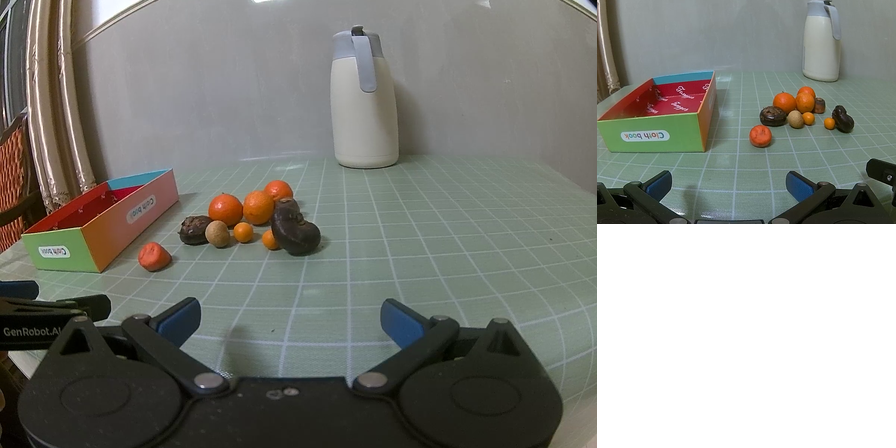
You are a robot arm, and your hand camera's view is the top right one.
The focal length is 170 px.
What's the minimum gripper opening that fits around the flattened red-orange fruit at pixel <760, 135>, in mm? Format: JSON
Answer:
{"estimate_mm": 30}
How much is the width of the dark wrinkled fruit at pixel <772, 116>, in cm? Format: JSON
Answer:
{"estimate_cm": 4.3}
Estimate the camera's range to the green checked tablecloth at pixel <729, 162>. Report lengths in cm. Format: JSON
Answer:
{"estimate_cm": 20.3}
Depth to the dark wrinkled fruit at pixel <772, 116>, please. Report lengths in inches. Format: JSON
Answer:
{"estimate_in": 10.3}
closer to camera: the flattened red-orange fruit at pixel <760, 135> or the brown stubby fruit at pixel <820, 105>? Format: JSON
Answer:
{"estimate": "flattened red-orange fruit"}
